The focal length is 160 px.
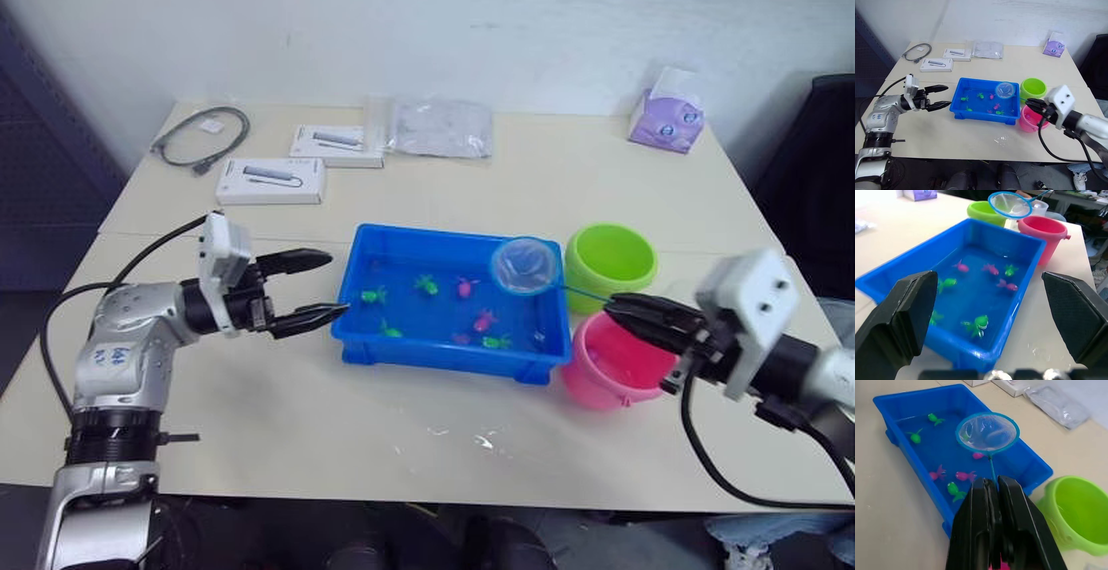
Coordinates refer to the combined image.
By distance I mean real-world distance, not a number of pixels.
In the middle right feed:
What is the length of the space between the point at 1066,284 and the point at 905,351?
0.077 m

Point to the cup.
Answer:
[1041, 206]

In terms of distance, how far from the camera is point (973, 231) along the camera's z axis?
39.4 centimetres

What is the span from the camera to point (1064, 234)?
34.9cm

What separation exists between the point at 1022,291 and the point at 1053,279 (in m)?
0.133

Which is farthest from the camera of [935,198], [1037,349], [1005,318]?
[935,198]

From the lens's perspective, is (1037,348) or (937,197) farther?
(937,197)

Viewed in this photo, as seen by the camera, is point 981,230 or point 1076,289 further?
point 981,230

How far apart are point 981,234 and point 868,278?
26.2cm

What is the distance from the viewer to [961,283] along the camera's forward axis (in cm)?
30.4

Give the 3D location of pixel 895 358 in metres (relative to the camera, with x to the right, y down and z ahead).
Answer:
(-0.034, 0.029, 0.062)

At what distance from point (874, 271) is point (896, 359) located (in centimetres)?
19.3

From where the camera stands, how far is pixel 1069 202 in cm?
101.0

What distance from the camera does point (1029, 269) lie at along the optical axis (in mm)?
256

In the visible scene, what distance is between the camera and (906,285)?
0.222 ft

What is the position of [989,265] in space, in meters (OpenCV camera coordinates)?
(0.018, -0.044, 0.358)

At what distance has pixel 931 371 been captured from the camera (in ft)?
0.142

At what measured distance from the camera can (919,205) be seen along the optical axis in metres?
0.675
